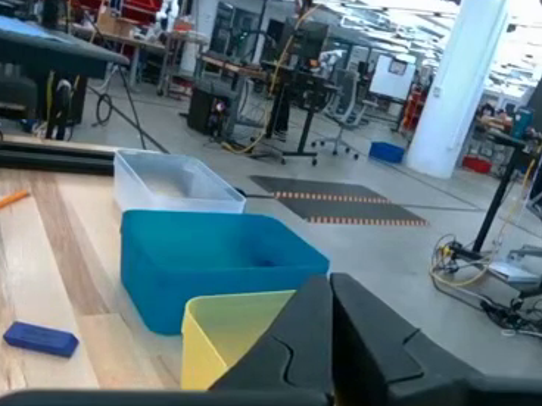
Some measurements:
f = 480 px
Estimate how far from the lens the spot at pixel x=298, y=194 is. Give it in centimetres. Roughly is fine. around 330 centimetres
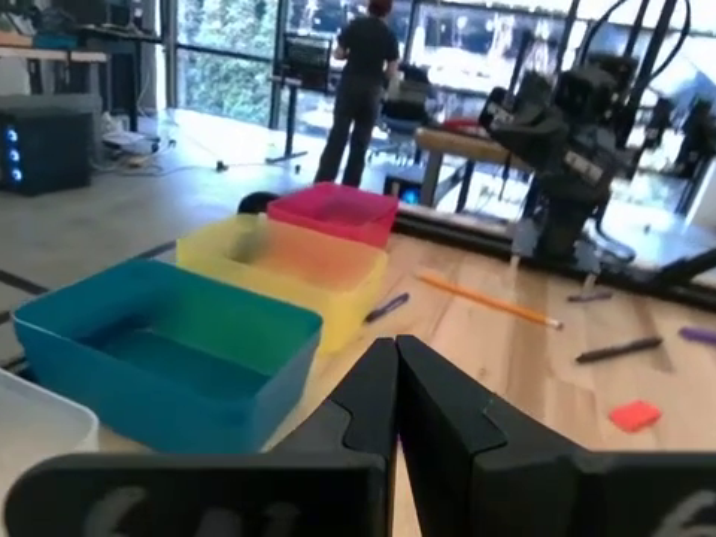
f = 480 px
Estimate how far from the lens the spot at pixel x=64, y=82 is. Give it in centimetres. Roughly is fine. around 328 centimetres
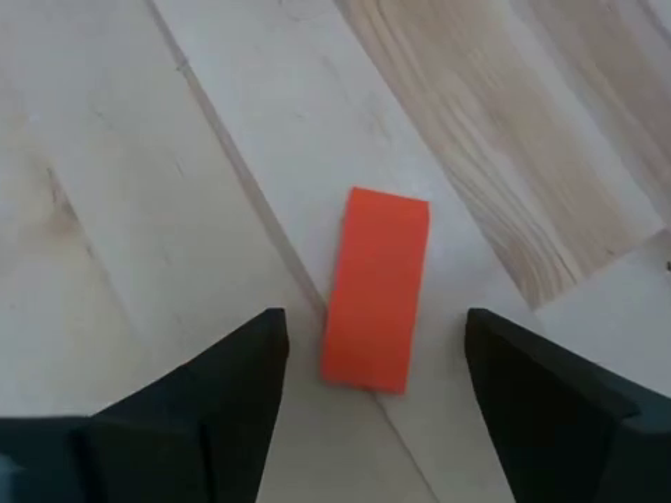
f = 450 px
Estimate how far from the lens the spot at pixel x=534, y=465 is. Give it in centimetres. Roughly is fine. around 8 centimetres
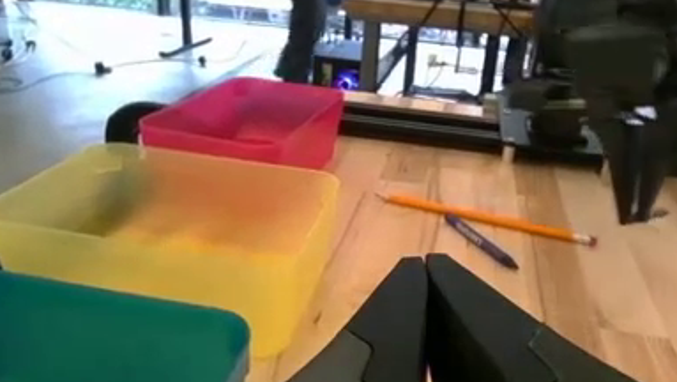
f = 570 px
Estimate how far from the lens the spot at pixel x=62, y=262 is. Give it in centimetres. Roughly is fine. around 32 centimetres
